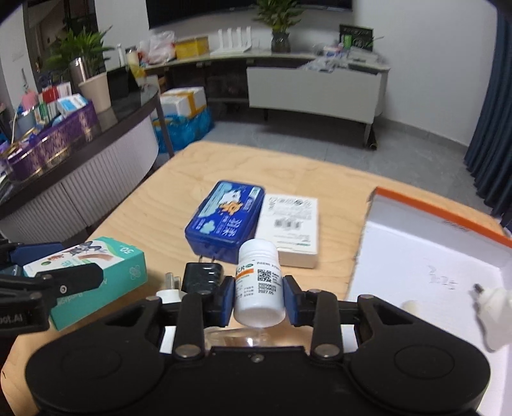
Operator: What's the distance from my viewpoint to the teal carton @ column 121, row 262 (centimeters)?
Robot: 16.2 centimeters
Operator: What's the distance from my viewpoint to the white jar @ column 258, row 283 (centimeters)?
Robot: 12.6 centimeters
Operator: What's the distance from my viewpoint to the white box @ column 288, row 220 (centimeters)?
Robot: 23.5 centimeters
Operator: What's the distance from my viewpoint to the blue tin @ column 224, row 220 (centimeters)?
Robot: 23.0 centimeters
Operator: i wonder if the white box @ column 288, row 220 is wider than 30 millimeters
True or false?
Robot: true
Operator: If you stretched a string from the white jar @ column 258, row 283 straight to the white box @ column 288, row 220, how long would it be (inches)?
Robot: 4.7 inches
